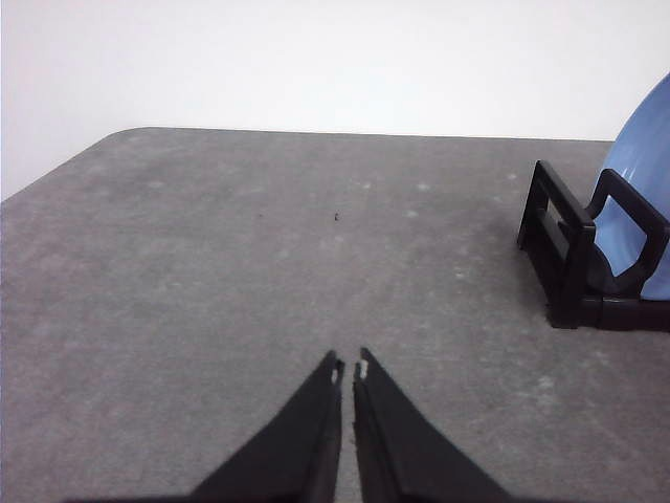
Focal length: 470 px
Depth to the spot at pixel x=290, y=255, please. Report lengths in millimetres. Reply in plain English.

Seen from the camera, the spot at pixel x=290, y=255 lies at a depth of 407 millimetres.

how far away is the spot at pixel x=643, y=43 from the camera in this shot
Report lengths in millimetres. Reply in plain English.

From where the picture was taken, the spot at pixel x=643, y=43 is about 626 millimetres away.

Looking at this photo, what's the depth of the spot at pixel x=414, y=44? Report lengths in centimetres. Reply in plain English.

The spot at pixel x=414, y=44 sits 64.9 centimetres from the camera.

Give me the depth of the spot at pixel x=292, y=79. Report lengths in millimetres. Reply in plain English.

The estimated depth of the spot at pixel x=292, y=79 from the camera is 683 millimetres.

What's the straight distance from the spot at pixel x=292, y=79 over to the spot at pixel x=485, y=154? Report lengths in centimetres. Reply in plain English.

The straight-line distance between the spot at pixel x=292, y=79 and the spot at pixel x=485, y=154 is 29.1 centimetres.

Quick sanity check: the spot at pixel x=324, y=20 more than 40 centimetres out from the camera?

Yes.

